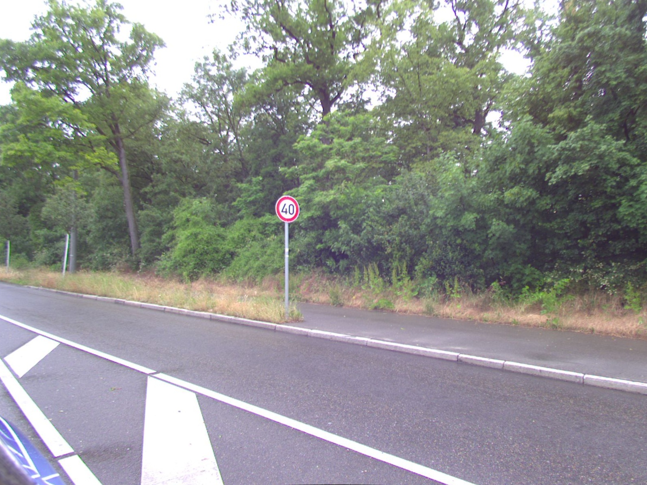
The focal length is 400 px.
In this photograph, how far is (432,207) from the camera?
12071 mm

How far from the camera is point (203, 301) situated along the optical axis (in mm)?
11116

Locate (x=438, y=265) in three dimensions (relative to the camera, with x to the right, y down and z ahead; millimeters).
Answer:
(3656, 721, 12643)

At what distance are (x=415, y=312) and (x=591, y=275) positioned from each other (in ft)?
15.4

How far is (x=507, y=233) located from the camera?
10928mm

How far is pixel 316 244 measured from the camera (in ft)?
51.9

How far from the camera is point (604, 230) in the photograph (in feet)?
32.1

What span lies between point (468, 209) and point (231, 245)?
13009 mm

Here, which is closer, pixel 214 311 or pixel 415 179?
pixel 214 311

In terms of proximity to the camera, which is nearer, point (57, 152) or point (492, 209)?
point (492, 209)

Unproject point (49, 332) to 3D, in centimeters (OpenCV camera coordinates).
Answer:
(-528, 169, 799)

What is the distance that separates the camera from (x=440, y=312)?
1089cm

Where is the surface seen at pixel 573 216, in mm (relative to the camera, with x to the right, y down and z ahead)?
(6426, -641, 10148)

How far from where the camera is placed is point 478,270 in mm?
12181

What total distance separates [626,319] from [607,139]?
3920 millimetres

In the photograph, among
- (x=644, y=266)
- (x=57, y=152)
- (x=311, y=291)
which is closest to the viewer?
(x=644, y=266)

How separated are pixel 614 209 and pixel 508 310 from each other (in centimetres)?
354

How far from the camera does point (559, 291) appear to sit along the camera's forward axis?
433 inches

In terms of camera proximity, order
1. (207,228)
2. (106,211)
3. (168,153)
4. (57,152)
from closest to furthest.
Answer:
(207,228), (57,152), (168,153), (106,211)

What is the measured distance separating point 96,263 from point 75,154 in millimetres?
8459

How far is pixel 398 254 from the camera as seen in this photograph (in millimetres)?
13558

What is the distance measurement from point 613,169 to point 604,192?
0.65 m

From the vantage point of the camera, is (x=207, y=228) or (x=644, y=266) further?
(x=207, y=228)
